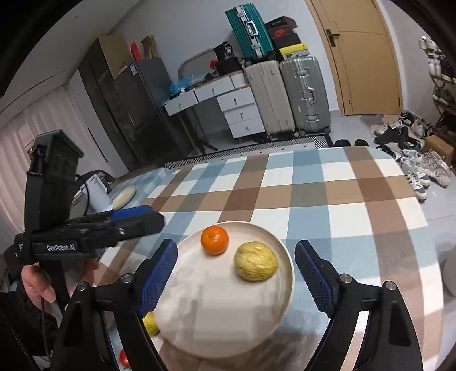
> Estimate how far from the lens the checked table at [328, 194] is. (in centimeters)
31.9cm
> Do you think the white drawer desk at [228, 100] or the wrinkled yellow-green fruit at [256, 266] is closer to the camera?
the wrinkled yellow-green fruit
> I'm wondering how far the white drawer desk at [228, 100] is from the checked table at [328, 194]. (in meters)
1.845m
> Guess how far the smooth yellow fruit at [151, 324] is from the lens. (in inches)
7.5in
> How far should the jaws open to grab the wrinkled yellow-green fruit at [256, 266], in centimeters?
5.9cm
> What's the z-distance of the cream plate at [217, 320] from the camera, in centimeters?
20.4cm
